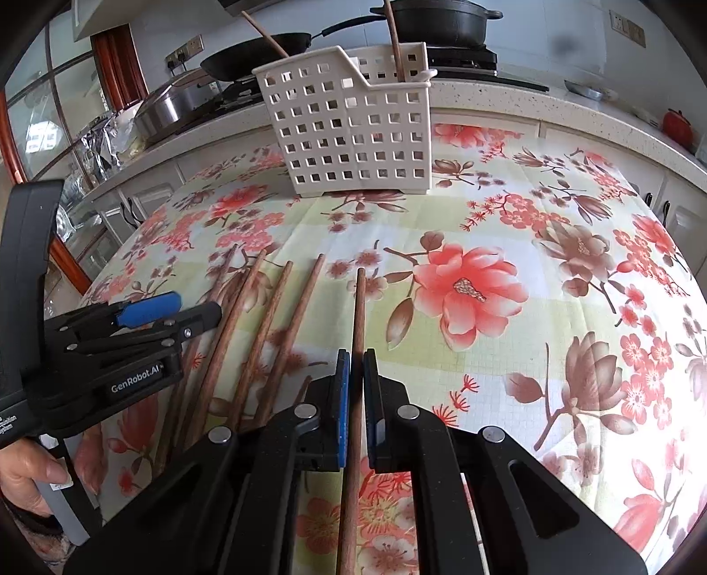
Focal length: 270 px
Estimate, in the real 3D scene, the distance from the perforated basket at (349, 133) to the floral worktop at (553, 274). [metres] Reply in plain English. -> That's roughly 0.200 metres.
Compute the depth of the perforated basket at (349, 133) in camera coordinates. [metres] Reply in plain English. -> Somewhere near 0.210 metres.
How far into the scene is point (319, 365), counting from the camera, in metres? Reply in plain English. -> About 0.145 metres from the camera.
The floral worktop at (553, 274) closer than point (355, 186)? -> Yes.
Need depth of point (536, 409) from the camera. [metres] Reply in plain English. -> 0.105 metres, roughly.
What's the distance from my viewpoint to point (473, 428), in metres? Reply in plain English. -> 0.108 metres or so.
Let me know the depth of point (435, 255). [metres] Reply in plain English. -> 0.187 metres from the camera.
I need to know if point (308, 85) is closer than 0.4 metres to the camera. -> Yes.
